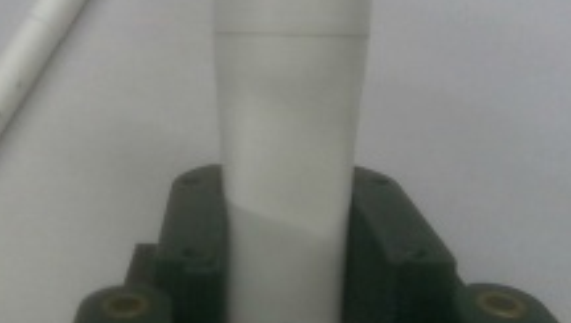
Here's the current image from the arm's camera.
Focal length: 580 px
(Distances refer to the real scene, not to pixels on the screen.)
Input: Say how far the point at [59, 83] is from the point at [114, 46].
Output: approx 2.1 cm
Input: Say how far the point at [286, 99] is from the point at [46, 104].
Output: approx 12.0 cm
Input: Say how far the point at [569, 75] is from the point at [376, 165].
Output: approx 6.7 cm
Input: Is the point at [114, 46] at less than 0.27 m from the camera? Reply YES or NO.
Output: YES
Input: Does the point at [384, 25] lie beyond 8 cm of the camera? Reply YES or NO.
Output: YES
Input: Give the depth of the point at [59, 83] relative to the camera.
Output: 17.6 cm from the camera.
